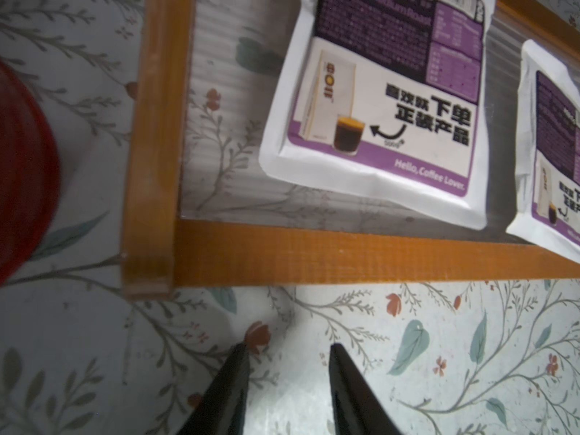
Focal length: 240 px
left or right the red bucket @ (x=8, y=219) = left
